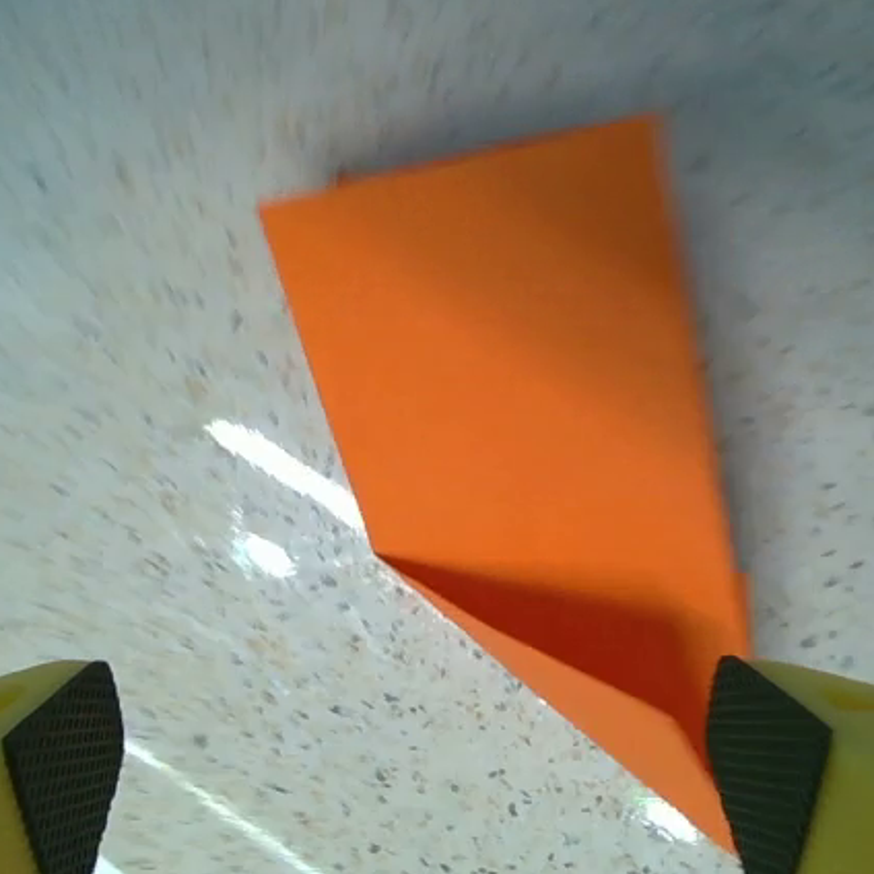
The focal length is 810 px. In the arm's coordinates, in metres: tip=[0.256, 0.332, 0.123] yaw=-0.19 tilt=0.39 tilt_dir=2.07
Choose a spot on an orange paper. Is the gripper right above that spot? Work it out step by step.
Orange paper: pixel (524, 370)
Where the gripper would land: (519, 484)
Error right in the picture ~ 0.002 m
Error up in the picture ~ 0.028 m
Picture right, in the arm's axes = (cos(yaw), sin(yaw)) = (cos(-0.19), sin(-0.19)) = (0.982, -0.189)
Picture up, in the arm's axes = (-sin(yaw), cos(yaw)) = (0.189, 0.982)
Move = error right * picture right + error up * picture up = 0.002 * (0.982, -0.189) + 0.028 * (0.189, 0.982) = (0.007, 0.027) m
Target = tip + move = (0.256, 0.332) + (0.007, 0.027) = (0.263, 0.359) m
Distance to move = sqrt(0.007**2 + 0.027**2) = 0.028 m
Lined up (within 0.02 m)? 0.028 >= 0.02, so no
